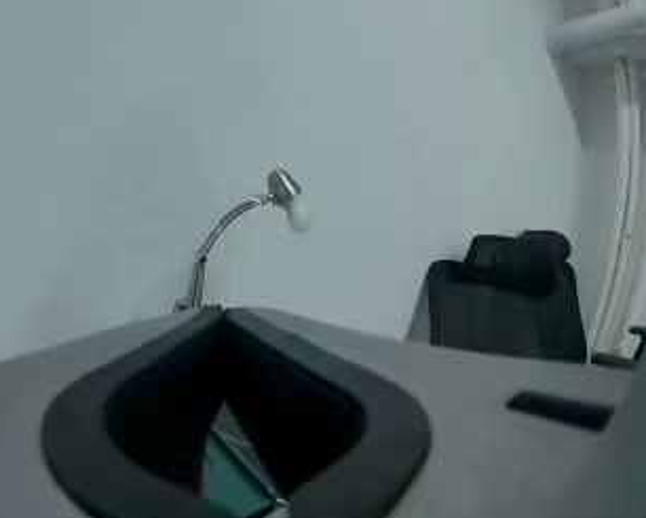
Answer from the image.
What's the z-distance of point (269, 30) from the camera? 730 mm
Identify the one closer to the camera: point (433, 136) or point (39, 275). point (39, 275)
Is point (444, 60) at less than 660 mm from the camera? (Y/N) N
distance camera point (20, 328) 637 mm
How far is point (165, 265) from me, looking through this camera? 784 mm
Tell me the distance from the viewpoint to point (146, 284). 774 mm
